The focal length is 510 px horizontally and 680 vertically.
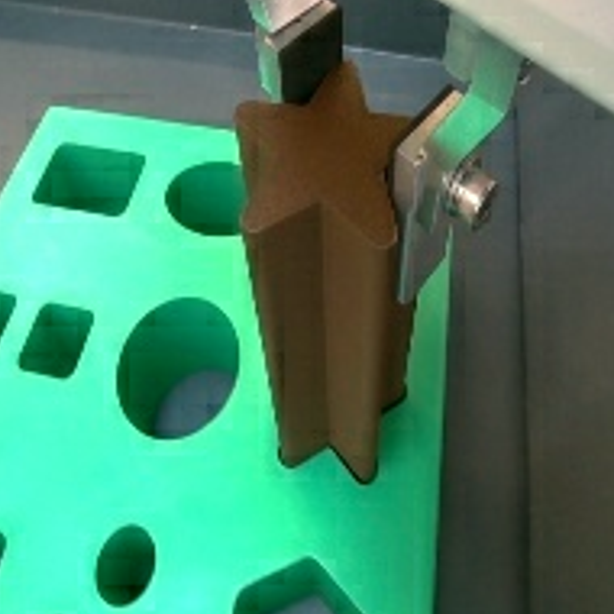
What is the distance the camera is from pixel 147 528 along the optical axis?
0.187 metres

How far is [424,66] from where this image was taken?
371 millimetres

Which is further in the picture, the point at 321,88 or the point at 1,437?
the point at 1,437

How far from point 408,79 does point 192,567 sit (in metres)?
0.293

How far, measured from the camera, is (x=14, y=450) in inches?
8.00

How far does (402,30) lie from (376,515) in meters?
0.282

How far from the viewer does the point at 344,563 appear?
17.7cm

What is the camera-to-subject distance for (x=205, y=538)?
18.4 centimetres

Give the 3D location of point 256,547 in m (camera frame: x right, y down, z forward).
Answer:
(-0.018, 0.066, 0.182)

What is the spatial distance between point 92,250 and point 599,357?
241 mm

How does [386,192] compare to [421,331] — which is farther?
[421,331]

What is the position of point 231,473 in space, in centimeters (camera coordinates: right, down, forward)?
(-2.9, 4.8, 19.4)

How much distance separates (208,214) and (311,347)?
0.525 ft

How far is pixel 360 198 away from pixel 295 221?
0.015 metres

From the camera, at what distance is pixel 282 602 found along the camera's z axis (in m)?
0.196

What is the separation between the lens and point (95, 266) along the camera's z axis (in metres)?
0.242

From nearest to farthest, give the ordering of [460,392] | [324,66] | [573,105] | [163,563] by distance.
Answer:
[324,66] < [163,563] < [460,392] < [573,105]

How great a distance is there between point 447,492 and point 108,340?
16.4cm

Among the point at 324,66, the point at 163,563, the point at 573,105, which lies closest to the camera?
the point at 324,66

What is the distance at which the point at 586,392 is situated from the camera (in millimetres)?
221

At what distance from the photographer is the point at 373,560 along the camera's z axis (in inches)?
6.97

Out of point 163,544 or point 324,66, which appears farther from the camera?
point 163,544

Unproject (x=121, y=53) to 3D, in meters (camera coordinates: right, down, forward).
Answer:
(-0.144, -0.148, 0.399)
